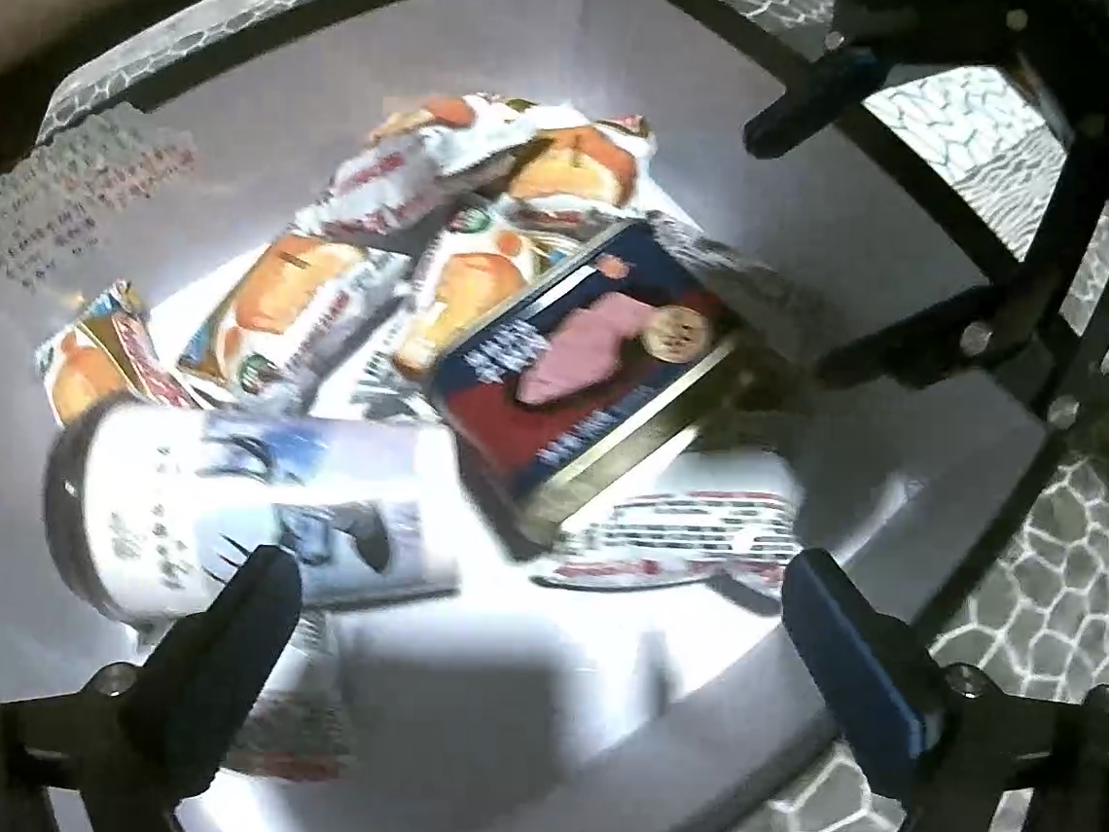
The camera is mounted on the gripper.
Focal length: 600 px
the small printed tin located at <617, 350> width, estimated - 0.084 m.
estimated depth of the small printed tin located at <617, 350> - 0.170 m.
